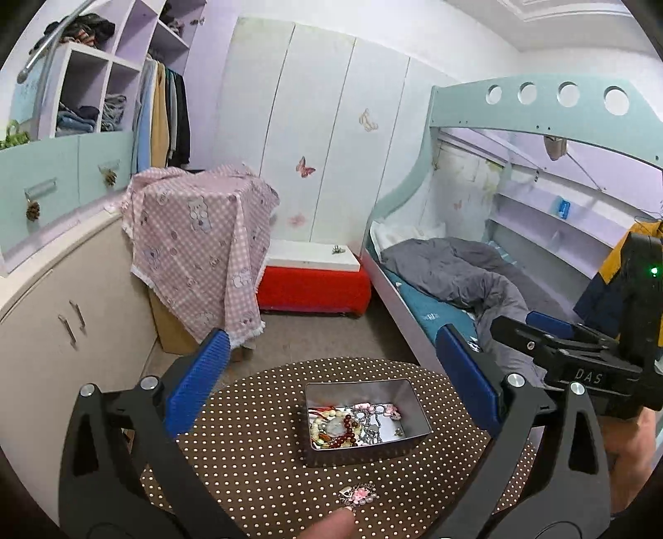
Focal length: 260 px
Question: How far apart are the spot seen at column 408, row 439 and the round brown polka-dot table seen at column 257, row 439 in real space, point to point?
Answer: 18.3 centimeters

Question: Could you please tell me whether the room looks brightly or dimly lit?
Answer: The room looks brightly lit.

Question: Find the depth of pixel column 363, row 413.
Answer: 31.4 centimeters

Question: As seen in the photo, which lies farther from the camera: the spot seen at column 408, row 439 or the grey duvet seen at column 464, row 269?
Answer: The grey duvet

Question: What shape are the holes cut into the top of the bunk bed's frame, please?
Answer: The holes are round.

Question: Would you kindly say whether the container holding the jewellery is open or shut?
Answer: Open

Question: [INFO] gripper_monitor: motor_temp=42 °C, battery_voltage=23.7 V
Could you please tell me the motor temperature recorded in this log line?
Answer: The recorded motor temperature is 42 °C.

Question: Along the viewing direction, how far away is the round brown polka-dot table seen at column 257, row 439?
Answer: 24.9 centimeters

